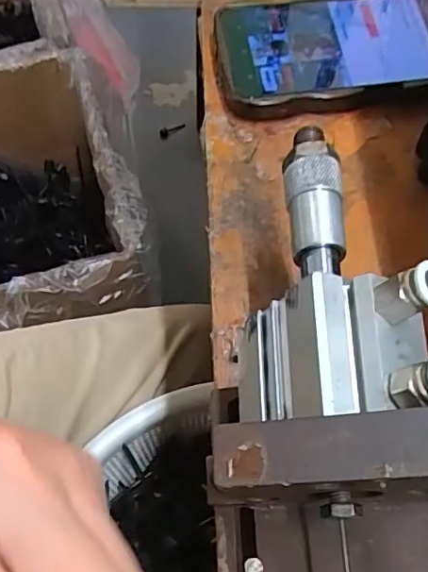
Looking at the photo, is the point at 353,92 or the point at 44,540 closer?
the point at 44,540

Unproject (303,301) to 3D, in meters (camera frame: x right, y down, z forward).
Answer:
(0.031, 0.007, 0.187)

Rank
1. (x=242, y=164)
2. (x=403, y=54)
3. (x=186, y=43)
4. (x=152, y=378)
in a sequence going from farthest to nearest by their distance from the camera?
(x=186, y=43) → (x=152, y=378) → (x=403, y=54) → (x=242, y=164)

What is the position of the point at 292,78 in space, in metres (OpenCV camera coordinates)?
(0.046, -0.117, 0.346)

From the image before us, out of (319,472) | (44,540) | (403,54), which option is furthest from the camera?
(403,54)

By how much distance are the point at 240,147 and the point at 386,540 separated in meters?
0.23

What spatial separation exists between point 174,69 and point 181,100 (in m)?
0.07

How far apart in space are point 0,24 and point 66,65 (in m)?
0.27

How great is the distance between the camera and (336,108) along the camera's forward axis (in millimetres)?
342

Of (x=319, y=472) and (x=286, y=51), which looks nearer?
(x=319, y=472)

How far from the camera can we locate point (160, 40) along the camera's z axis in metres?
1.20

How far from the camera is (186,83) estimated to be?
130.6 centimetres

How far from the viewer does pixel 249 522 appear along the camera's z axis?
0.21 meters

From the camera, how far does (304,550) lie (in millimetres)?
201

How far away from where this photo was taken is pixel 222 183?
12.68 inches

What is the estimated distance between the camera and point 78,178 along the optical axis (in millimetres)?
880

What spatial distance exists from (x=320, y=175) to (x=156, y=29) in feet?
3.43

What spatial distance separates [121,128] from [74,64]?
0.331 ft

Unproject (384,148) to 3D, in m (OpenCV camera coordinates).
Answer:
(0.099, -0.075, 0.334)

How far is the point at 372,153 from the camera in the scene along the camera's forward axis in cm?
33.3

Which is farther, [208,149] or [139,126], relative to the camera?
[139,126]

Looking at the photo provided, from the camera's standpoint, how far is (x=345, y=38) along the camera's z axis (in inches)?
14.22

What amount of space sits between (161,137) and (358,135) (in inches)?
37.88
